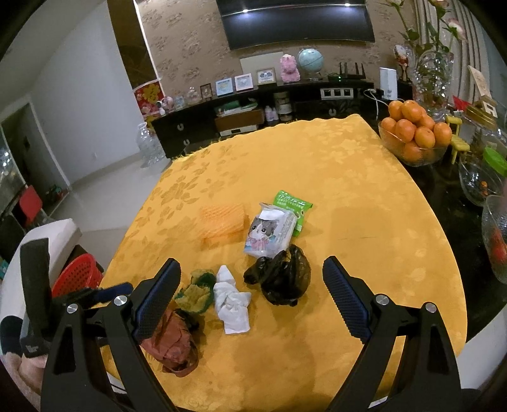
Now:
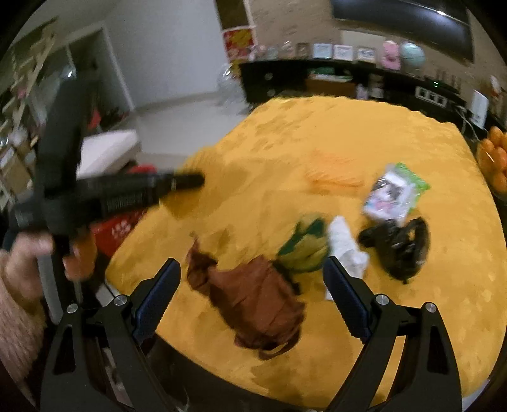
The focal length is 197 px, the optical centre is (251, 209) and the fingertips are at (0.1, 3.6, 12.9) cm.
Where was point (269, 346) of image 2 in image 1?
[178, 368]
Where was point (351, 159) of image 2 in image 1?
[232, 208]
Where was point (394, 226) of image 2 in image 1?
[263, 263]
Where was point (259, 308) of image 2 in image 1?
[162, 341]
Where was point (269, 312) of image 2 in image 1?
[168, 343]
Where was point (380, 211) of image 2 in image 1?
[257, 250]
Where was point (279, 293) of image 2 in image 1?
[177, 329]
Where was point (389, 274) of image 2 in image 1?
[272, 303]
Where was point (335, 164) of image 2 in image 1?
[218, 218]
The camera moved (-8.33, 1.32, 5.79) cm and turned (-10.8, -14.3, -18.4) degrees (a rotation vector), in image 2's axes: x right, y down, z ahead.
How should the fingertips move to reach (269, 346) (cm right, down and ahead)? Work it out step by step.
Match in image 1: (178, 368)
Lens distortion: too large to triangulate
Depth ≈ 11.7 cm
Right of the camera ≈ 1.3 cm
Down from the camera ≈ 10.0 cm
Offset = (right, down, depth) − fingertips = (1.3, 10.0, 11.7) − (0.1, 3.6, 12.9) = (1.2, 6.4, -1.2) cm
Is that point where the fingertips would close? no
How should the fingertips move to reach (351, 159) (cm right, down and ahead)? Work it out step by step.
Match in image 1: (232, 208)
Lens distortion: too large to triangulate
Depth ≈ 24.9 cm
Right of the camera ≈ 14.3 cm
Down from the camera ≈ -7.1 cm
Offset = (right, down, depth) − fingertips = (14.3, -7.1, 24.9) − (0.1, 3.6, 12.9) = (14.2, -10.7, 12.0) cm
Is that point where the fingertips would close? no
